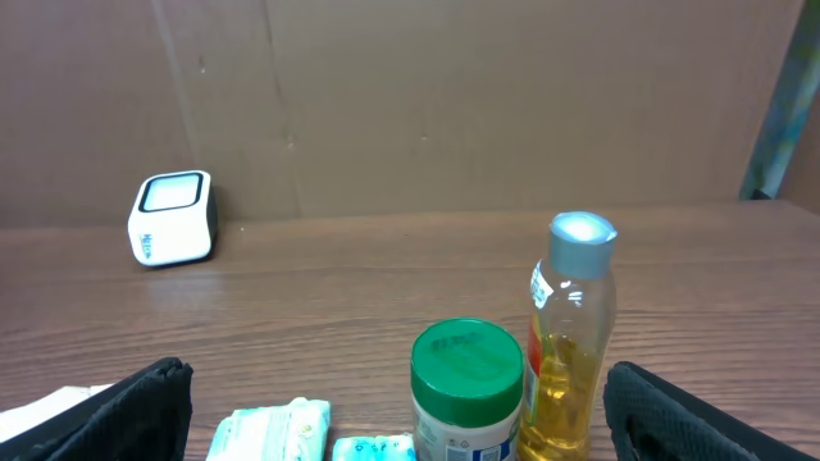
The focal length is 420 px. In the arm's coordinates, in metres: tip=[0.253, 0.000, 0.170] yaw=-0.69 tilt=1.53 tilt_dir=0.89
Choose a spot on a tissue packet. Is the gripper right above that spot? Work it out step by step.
Tissue packet: pixel (272, 433)
Going straight down, the gripper lands: below the picture
Gap right in the picture ≈ -0.092 m
Gap up in the picture ≈ 0.103 m
Picture right, in the arm's axes = (cos(yaw), sin(yaw)) = (cos(-0.69), sin(-0.69)) = (0.771, -0.637)
Picture up, in the arm's axes = (-sin(yaw), cos(yaw)) = (0.637, 0.771)
Move = gap right * picture right + gap up * picture up = -0.092 * (0.771, -0.637) + 0.103 * (0.637, 0.771) = (-0.005, 0.138) m
Target = tip + move = (0.253, 0.000) + (-0.005, 0.138) = (0.248, 0.138) m
Distance to move = sqrt((-0.005)^2 + 0.138^2) = 0.138 m
Lined up (within 0.02 m)? 0.138 >= 0.02, so no
